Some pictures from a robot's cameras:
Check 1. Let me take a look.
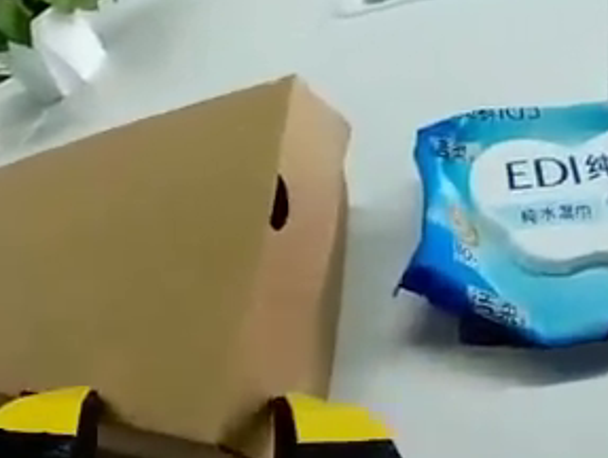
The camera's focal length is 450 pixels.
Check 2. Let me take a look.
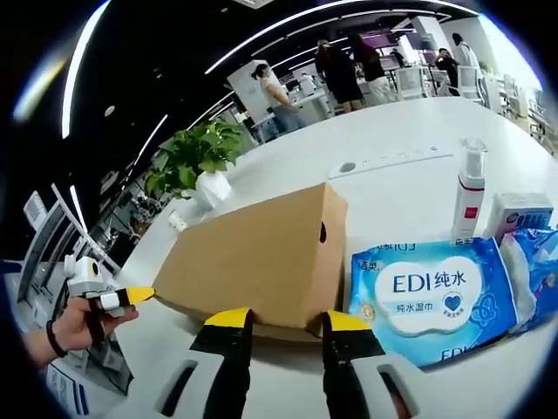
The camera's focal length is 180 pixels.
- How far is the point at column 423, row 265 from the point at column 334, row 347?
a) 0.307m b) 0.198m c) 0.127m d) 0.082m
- c
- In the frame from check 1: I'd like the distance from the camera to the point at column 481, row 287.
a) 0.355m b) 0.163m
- b
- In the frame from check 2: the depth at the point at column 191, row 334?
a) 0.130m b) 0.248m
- b
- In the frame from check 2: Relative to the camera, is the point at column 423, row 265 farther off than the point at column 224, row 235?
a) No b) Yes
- a
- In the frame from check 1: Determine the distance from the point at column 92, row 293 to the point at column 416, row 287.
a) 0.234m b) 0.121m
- b
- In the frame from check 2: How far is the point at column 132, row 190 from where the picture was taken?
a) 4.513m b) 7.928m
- a
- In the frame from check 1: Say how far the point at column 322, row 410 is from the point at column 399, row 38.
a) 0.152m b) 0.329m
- b
